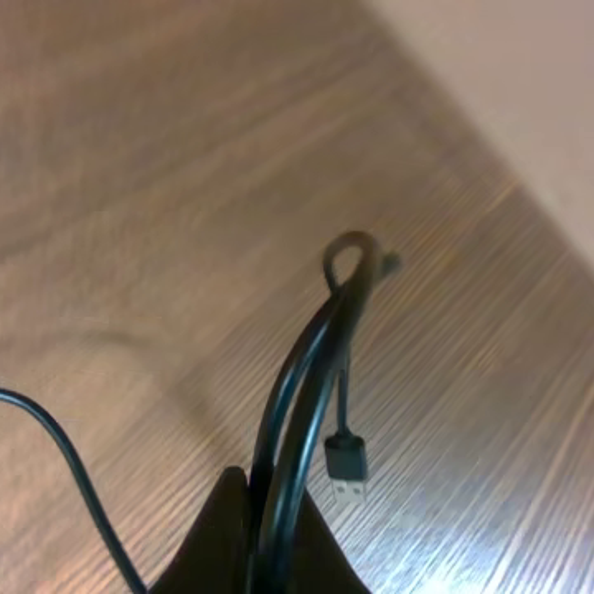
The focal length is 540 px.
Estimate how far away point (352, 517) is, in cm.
24.1
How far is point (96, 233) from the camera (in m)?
0.24
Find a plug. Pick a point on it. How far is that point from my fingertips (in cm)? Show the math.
Where the fingertips would meet: pixel (261, 492), depth ≈ 9.5 cm
Plug: pixel (345, 446), depth ≈ 25.0 cm
Ahead = object depth − fingertip depth = 25.0 − 9.5 = 15.5 cm
Right of the fingertips ≈ 3.9 cm
Down from the fingertips ≈ 3.6 cm
Distance = √(ahead² + right² + down²) = √(15.5² + 3.9² + 3.6²) = 16.4 cm
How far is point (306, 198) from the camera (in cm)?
28.9
